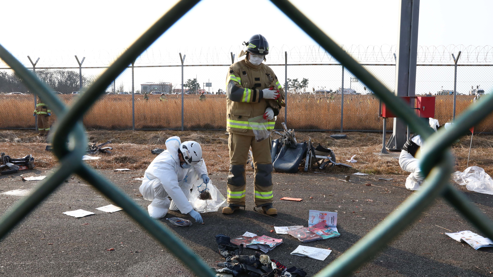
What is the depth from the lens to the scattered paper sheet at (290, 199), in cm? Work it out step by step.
Edges: (280, 198), (301, 200)
True size across the view ≈ 31.3 cm
Size in the image = sqrt((301 - 280)^2 + (200 - 198)^2) = 21 px
Focal length ≈ 340 px
Distance from the camera = focal length * true size / size in the image = 340 * 31.3 / 21 = 506.8 cm
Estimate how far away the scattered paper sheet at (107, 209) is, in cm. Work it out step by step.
Edges: (96, 208), (122, 209)
True size across the view ≈ 35.1 cm
Size in the image = sqrt((122 - 96)^2 + (209 - 208)^2) = 26 px
Distance from the camera = focal length * true size / size in the image = 340 * 35.1 / 26 = 459.0 cm
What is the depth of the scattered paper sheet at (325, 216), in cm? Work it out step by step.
Edges: (308, 218), (336, 219)
True size across the view ≈ 32.3 cm
Size in the image = sqrt((336 - 308)^2 + (219 - 218)^2) = 28 px
Distance from the camera = focal length * true size / size in the image = 340 * 32.3 / 28 = 392.2 cm
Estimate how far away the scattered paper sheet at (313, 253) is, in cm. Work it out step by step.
Edges: (294, 250), (328, 255)
True size across the view ≈ 31.8 cm
Size in the image = sqrt((328 - 294)^2 + (255 - 250)^2) = 34 px
Distance from the camera = focal length * true size / size in the image = 340 * 31.8 / 34 = 318.0 cm
